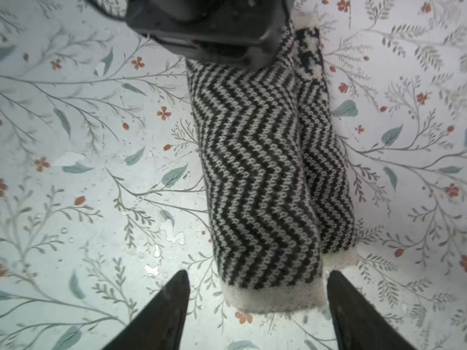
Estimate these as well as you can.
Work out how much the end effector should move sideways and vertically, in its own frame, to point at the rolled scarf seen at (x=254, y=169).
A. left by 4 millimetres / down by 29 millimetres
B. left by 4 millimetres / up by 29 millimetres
B
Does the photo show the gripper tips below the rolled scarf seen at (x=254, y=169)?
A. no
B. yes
B
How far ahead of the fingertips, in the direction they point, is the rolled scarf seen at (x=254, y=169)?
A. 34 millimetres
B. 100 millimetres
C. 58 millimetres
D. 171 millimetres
C
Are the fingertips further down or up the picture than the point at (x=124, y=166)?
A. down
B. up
A
